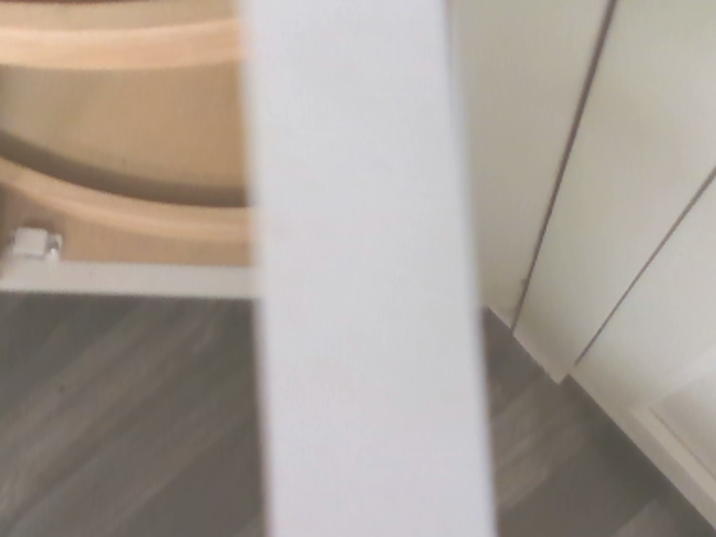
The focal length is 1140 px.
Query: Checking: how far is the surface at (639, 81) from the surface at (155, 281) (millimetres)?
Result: About 539mm.
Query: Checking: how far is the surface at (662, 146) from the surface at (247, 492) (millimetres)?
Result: About 580mm.
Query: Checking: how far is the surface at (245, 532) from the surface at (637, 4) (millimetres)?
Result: About 647mm.
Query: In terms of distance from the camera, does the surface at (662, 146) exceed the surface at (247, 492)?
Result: no
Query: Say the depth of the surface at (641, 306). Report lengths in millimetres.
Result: Around 566mm.
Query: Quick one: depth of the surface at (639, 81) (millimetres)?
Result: It's about 379mm away.
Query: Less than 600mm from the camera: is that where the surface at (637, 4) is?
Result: yes
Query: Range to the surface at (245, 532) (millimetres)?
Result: The surface at (245, 532) sits about 896mm away.
